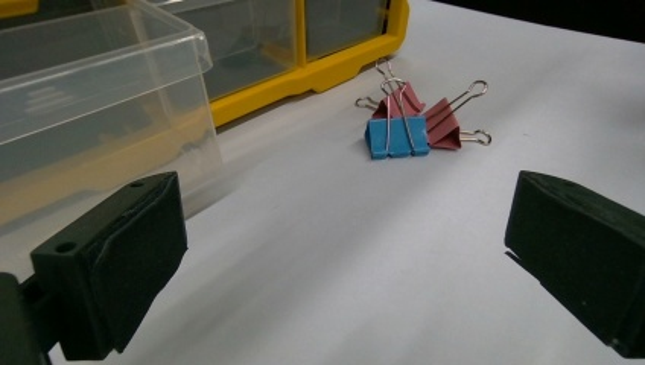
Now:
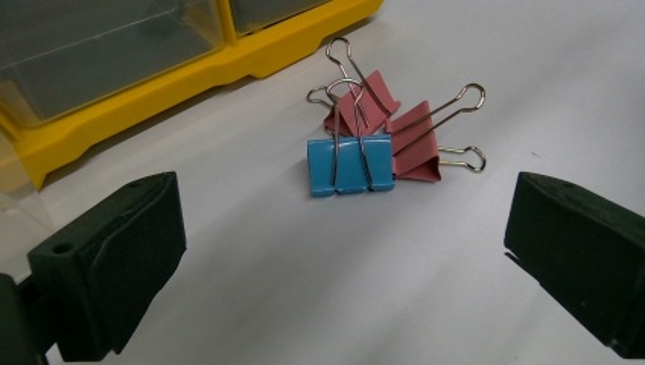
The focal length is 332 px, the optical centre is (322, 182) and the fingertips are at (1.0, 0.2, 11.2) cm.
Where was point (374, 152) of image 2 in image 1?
[414, 126]
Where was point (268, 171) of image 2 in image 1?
[336, 146]
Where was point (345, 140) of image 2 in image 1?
[394, 119]
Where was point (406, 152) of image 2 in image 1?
[436, 129]
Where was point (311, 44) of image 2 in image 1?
[353, 70]
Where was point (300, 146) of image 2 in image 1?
[356, 132]
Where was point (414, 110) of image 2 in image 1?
[437, 104]
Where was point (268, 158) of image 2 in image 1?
[335, 139]
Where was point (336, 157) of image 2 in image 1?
[388, 131]
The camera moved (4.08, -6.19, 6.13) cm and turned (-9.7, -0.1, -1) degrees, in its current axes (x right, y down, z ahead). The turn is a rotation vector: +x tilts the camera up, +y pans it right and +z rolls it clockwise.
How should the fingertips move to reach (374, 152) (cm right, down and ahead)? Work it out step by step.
Match in image 1: (414, 126)
Lens distortion: small
Corrected for the turn = (414, 126) rotated by (9.7, 0.1, 1) degrees = (420, 68)
Shift in y = 68 - 152 = -84 px
Pixels from centre = 68 - 182 = -114 px
Depth = (focal length * move down - pixels from centre * move ahead) / shift = (332 * (-6.19) - (-114) * 6.13) / (-84) = (-2055.08 - (-698.82)) / (-84) = -1356.26 / (-84) = 16.1 cm
Right of the camera = (x - centre x) * depth / focal length = (374 - 322) * 16.1 / 332 = 2.5 cm
Down from the camera = (y - centre y) * depth / focal length = (152 - 182) * 16.1 / 332 = -1.5 cm
Offset = (right, down, depth) - fingertips = (2.5, -1.5, 16.1) - (1.0, 0.2, 11.2) = (1.5, -1.7, 4.9) cm
Would closing now pinch that exact spot? no
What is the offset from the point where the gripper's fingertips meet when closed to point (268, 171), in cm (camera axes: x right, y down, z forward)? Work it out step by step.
Match in image 1: (336, 146)
Lens distortion: small
Corrected for the turn = (336, 146) rotated by (9.7, 0.1, 1) degrees = (338, 88)
Shift in y = 88 - 171 = -83 px
Pixels from centre = 88 - 182 = -94 px
Depth = (focal length * move down - pixels from centre * move ahead) / shift = (332 * (-6.19) - (-94) * 6.13) / (-83) = (-2055.08 - (-576.22)) / (-83) = -1478.86 / (-83) = 17.8 cm
Right of the camera = (x - centre x) * depth / focal length = (268 - 322) * 17.8 / 332 = -2.9 cm
Down from the camera = (y - centre y) * depth / focal length = (171 - 182) * 17.8 / 332 = -0.6 cm
Offset = (right, down, depth) - fingertips = (-2.9, -0.6, 17.8) - (1.0, 0.2, 11.2) = (-3.9, -0.8, 6.6) cm
Would closing now pinch that exact spot? no
